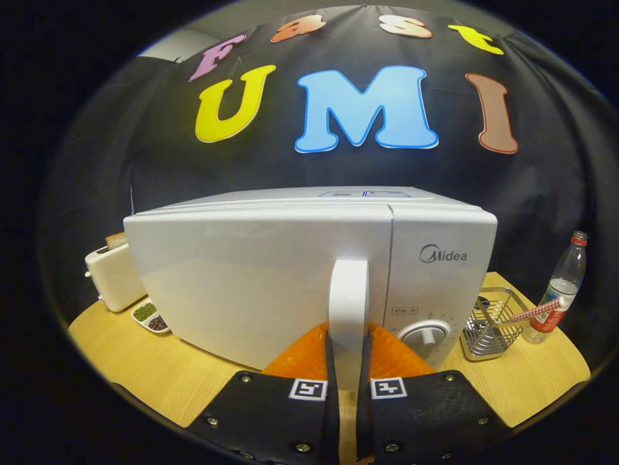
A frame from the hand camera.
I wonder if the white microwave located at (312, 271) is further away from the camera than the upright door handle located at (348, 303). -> yes
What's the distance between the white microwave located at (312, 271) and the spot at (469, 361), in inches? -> 10.5in
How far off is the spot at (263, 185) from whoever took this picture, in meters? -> 0.544m
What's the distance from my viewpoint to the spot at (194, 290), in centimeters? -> 16.6cm
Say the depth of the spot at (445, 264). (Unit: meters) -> 0.104m
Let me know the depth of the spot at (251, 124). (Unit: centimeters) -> 51.2cm
